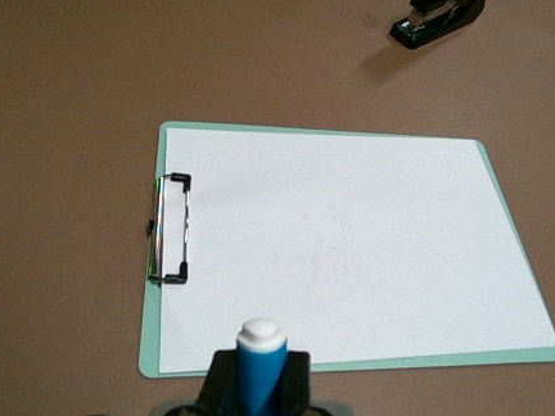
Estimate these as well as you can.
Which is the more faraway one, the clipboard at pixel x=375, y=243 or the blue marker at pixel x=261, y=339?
The clipboard
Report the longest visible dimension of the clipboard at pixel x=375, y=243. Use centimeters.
~30.9 cm
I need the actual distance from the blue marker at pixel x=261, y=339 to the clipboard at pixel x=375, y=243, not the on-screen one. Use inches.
~10.4 in
